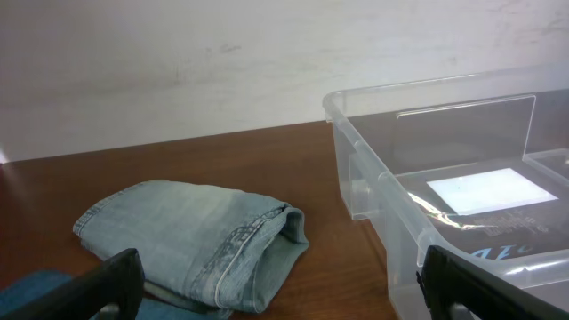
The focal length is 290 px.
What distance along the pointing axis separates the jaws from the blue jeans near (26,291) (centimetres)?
9 centimetres

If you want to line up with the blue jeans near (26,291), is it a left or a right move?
left

